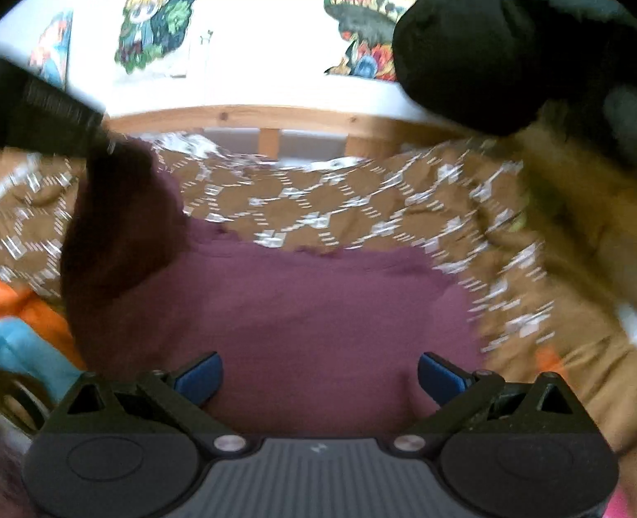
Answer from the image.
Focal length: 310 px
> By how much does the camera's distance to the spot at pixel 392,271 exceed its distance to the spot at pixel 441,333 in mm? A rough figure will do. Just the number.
79
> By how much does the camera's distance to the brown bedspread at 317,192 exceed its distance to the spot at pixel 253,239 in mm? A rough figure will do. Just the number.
69
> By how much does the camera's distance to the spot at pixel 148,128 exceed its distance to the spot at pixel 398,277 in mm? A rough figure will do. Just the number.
322
